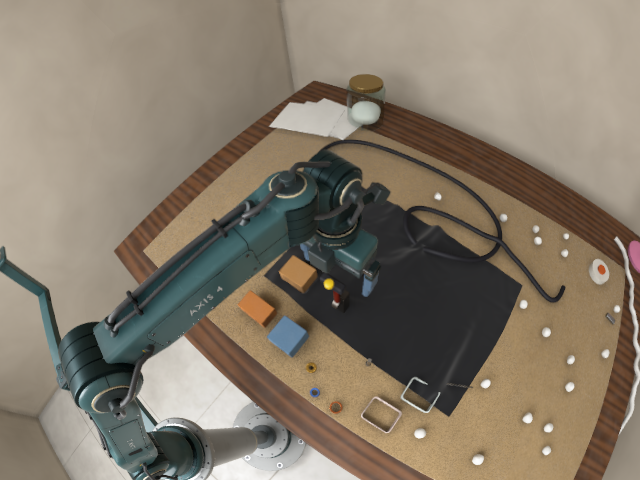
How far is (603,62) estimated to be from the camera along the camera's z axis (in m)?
0.727

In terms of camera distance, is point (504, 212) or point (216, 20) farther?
point (216, 20)

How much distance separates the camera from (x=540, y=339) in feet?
2.426

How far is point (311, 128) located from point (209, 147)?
0.837 metres

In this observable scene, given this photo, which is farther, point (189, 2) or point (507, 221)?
point (189, 2)

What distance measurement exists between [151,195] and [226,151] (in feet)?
2.144

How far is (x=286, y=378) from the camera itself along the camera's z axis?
774 millimetres

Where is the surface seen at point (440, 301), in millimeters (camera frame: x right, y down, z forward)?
(362, 185, 851)

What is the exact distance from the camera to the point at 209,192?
1.174 m

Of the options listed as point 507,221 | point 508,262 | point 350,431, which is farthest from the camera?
point 507,221

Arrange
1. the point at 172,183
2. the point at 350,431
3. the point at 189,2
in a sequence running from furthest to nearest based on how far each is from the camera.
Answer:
the point at 172,183
the point at 189,2
the point at 350,431

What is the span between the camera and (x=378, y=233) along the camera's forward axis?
0.998m

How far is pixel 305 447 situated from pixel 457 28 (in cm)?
216.6

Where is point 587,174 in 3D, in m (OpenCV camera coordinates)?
(1.427, -0.349, 1.150)

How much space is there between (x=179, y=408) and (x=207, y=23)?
212.4 cm

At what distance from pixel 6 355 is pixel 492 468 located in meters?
2.354

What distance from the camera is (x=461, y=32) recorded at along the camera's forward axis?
111.5 centimetres

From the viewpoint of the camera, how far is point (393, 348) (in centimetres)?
79.2

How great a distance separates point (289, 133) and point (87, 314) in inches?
65.53

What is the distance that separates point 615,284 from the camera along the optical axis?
779 mm

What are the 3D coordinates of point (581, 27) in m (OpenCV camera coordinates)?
(1.089, -0.885, 0.697)

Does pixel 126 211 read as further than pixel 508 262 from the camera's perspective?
Yes

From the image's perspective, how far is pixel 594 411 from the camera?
57.1 cm
